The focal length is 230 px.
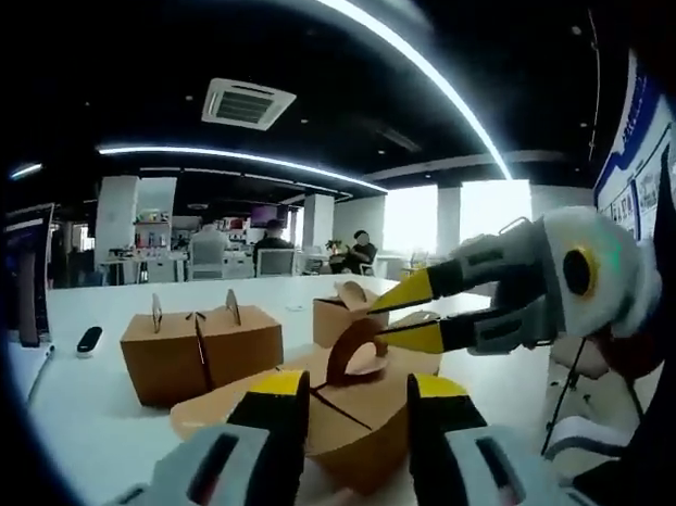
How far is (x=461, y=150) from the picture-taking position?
3.206 meters

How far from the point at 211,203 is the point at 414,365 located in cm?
604.4

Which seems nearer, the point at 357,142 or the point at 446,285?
the point at 446,285

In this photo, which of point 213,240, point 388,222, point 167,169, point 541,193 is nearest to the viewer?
point 213,240

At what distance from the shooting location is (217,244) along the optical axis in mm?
2493

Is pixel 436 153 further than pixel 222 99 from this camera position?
Yes

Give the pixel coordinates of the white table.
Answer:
(87, 413)

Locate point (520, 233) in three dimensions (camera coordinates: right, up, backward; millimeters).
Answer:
(121, 15, -118)

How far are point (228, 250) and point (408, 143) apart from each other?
10.235 feet

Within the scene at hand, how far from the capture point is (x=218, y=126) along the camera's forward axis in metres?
2.539

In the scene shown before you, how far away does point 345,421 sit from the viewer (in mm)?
99

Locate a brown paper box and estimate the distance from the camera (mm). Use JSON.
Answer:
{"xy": [363, 430], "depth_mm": 92}

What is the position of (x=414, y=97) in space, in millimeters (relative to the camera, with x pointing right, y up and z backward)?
(834, 1816, -2083)

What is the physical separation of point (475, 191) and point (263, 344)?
15.927 feet

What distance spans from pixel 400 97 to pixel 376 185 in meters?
2.961

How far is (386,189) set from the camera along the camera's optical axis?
17.218 feet

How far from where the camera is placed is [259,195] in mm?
5614

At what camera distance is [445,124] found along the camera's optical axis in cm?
254.7

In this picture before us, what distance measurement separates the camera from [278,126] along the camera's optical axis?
2.821 metres
